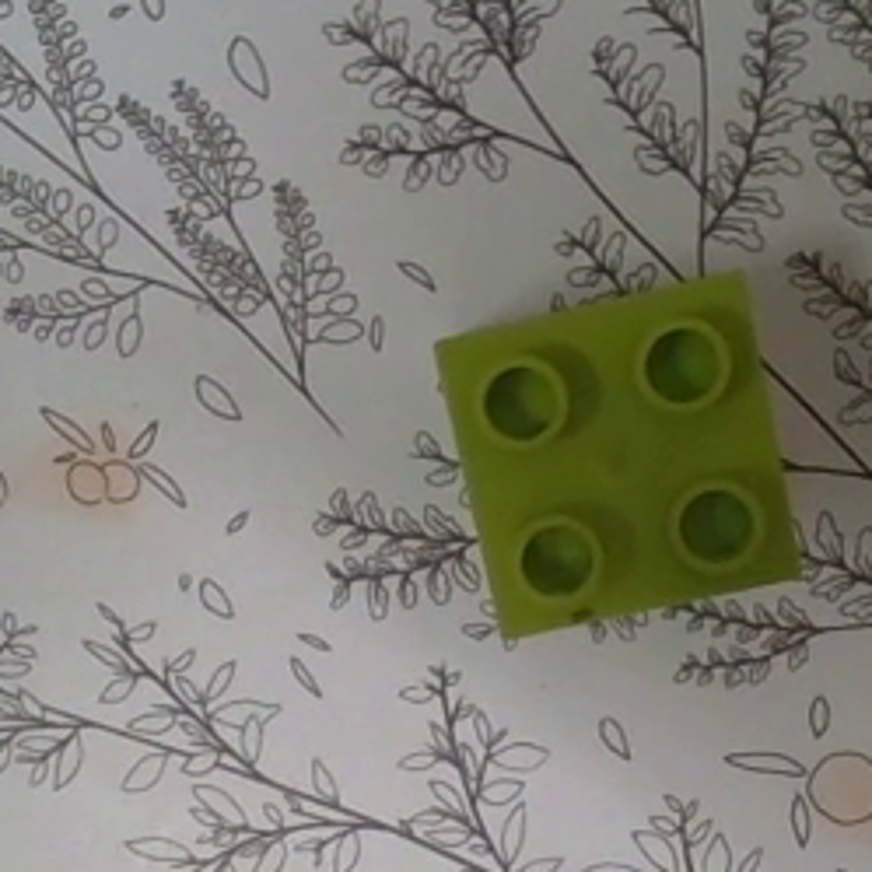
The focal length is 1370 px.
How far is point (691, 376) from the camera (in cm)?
13.5
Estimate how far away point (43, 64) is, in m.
0.154
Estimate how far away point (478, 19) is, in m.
0.149
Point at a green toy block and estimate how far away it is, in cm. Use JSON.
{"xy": [611, 425], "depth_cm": 13.7}
